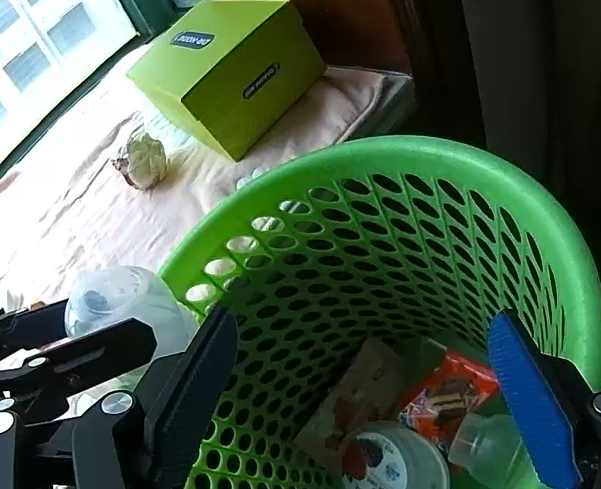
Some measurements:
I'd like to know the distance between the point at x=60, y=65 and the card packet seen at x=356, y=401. about 901mm
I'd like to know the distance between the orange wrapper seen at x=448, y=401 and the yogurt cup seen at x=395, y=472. about 74mm
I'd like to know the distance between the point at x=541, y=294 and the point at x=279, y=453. about 240mm
